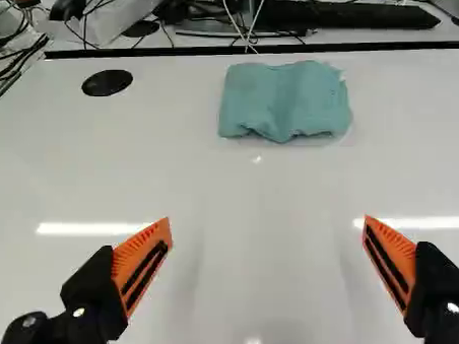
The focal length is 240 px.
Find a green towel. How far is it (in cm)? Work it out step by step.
Pixel: (280, 102)
Edge pixels: (221, 104), (346, 100)
Apparent span = sqrt((346 - 221)^2 + (104 - 100)^2) = 125 px
Physical span ≈ 20.2 cm
Distance from the camera = focal length * physical span / apparent span = 240 * 20.2 / 125 = 38.8 cm
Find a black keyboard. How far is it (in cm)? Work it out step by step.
Pixel: (280, 14)
Edge pixels: (259, 15), (433, 15)
Apparent span = 433 - 259 = 174 px
Physical span ≈ 42.3 cm
Distance from the camera = focal length * physical span / apparent span = 240 * 42.3 / 174 = 58.3 cm
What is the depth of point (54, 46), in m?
0.535
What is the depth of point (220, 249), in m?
0.255
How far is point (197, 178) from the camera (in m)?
0.316
